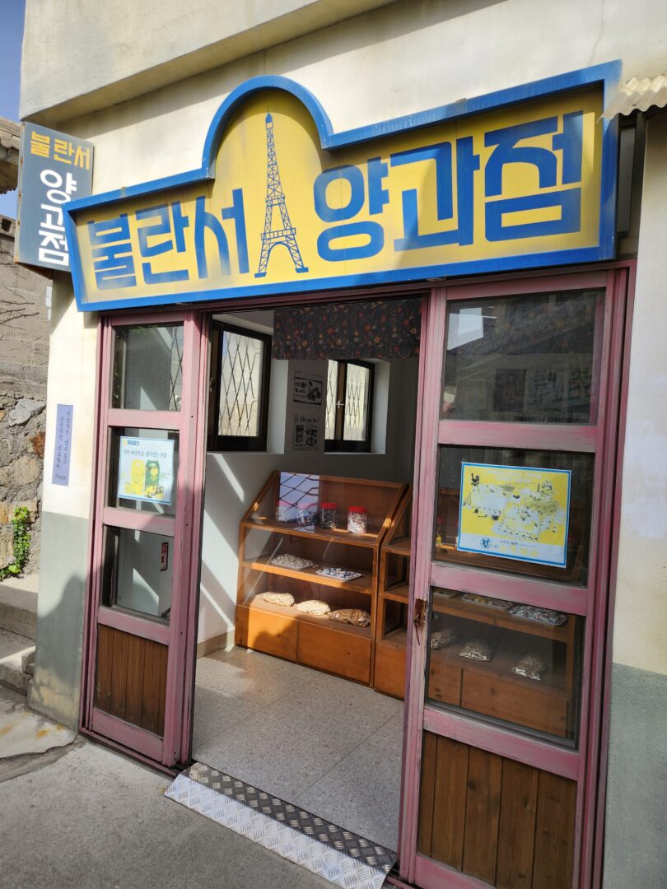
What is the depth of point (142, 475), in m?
2.790
